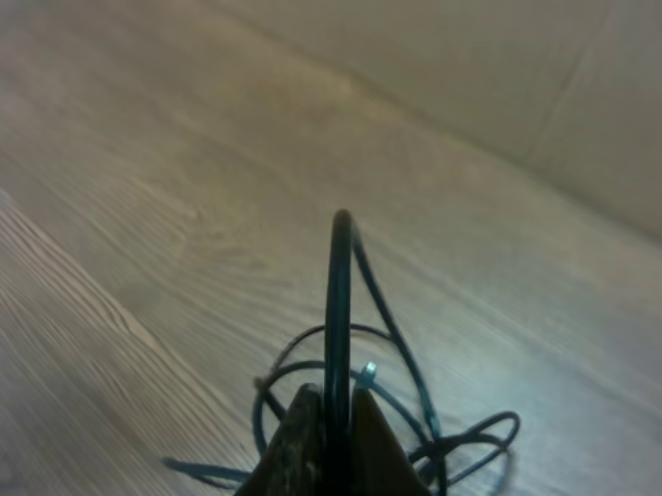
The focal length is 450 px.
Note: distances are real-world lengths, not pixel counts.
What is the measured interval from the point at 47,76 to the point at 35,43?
78 mm

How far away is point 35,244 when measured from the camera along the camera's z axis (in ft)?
1.653

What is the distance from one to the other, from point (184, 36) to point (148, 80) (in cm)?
8.7

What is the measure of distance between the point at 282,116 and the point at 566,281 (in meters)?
0.366

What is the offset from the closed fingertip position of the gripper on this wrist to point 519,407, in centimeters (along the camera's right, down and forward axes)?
(16.0, 10.4, 28.6)

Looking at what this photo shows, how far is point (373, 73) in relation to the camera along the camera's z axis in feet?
1.756

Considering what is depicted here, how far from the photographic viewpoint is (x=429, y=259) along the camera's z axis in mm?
447

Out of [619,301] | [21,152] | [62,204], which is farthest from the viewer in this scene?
[21,152]

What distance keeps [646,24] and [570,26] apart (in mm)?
52

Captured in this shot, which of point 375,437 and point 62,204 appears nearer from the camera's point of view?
point 375,437

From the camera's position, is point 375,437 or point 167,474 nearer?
point 375,437

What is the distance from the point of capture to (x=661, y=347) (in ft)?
1.273

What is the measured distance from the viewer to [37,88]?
0.610 meters

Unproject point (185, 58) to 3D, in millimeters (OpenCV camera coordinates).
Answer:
(-195, -255, 605)

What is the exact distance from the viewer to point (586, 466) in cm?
35.6

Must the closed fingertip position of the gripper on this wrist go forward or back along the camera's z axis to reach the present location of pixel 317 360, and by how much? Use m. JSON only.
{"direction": "forward", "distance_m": 0.322}

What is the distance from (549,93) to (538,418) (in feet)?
0.941

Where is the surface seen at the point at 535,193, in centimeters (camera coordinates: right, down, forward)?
(21.8, -5.8, 46.6)

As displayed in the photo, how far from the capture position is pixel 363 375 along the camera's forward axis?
0.407 metres

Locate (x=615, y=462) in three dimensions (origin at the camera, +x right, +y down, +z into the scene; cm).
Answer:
(23.3, 17.6, 35.5)

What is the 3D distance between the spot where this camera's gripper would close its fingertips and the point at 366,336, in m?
0.332

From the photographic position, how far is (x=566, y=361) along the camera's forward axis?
15.44 inches

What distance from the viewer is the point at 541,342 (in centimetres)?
40.1

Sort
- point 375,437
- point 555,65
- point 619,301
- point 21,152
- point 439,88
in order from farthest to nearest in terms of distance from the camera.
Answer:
point 21,152 > point 439,88 > point 619,301 > point 555,65 > point 375,437

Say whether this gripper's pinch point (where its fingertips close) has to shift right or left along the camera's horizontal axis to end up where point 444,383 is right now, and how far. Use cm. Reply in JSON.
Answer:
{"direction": "right", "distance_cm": 9.9}

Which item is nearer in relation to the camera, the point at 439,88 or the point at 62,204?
the point at 439,88

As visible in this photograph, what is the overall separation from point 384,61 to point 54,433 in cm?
50.3
